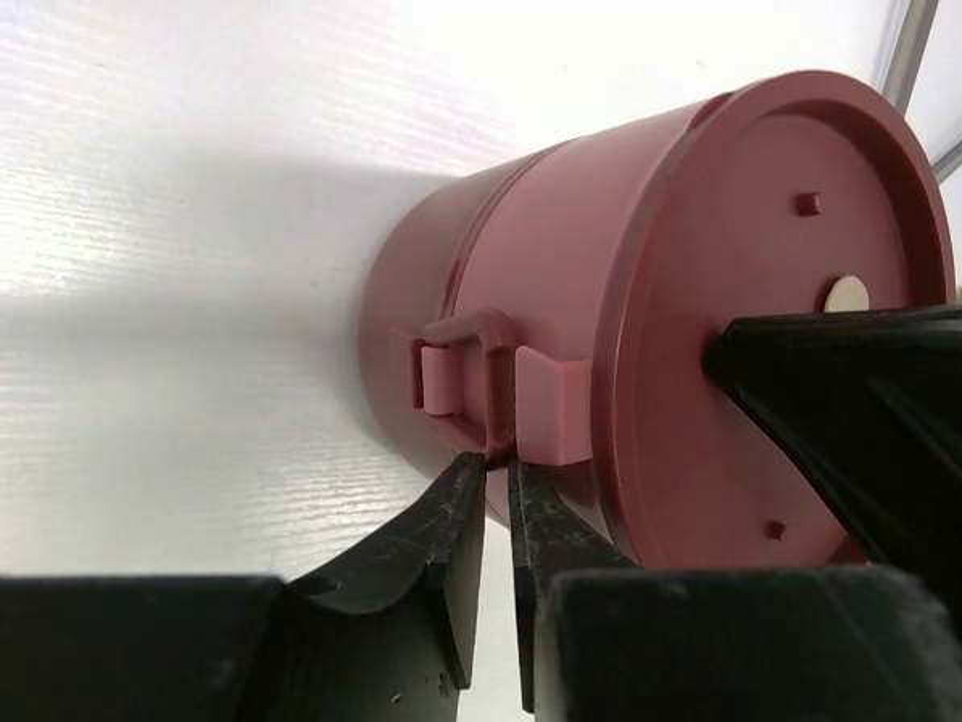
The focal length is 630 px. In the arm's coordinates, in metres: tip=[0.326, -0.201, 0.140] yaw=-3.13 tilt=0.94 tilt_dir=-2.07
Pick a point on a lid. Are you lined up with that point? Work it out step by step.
Lid: pixel (800, 186)
Where the gripper would land if lowered vertically: (330, 409)
Offset right in the image ≈ 0.071 m
Offset up in the image ≈ 0.067 m
Image right, in the arm's axes = (cos(yaw), sin(yaw)) = (cos(-3.13), sin(-3.13)) = (-1.000, -0.012)
Image up, in the arm's axes = (-sin(yaw), cos(yaw)) = (0.012, -1.000)
Move = offset right × image right + offset up × image up = 0.071 × (-1.000, -0.012) + 0.067 × (0.012, -1.000) = (-0.070, -0.068) m
Goal = tip + move = (0.326, -0.201) + (-0.070, -0.068) = (0.256, -0.269) m
Distance to move = √((-0.070)² + (-0.068)²) = 0.098 m
Lined up (within 0.02 m)? 0.098 ≥ 0.02, so no
